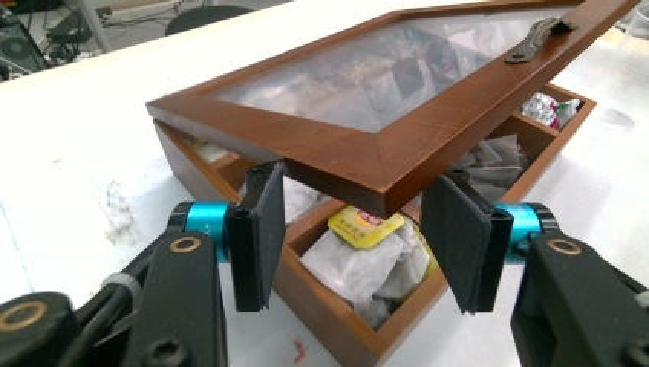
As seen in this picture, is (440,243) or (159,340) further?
(440,243)

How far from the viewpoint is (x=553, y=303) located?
0.199 feet

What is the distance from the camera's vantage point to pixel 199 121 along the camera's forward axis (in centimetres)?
17.5

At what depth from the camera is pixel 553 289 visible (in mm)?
61

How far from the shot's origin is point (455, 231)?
0.286ft

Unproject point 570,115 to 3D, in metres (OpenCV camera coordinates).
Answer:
(0.185, -0.051, 0.248)

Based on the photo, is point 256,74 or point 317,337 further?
point 256,74

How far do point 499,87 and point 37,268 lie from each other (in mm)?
262

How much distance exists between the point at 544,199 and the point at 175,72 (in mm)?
368

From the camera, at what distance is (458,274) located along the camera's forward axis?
0.085 metres

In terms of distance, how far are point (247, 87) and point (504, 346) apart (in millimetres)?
218

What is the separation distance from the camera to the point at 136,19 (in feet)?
6.711

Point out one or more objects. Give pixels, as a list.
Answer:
- glass-paned lid (398, 84)
- dark metal handle (539, 37)

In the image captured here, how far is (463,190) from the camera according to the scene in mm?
87

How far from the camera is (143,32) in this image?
191.8 cm

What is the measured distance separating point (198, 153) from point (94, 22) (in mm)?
1693

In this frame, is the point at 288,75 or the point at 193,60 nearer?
the point at 288,75

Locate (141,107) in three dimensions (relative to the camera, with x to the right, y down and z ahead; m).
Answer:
(-0.172, -0.071, 0.311)
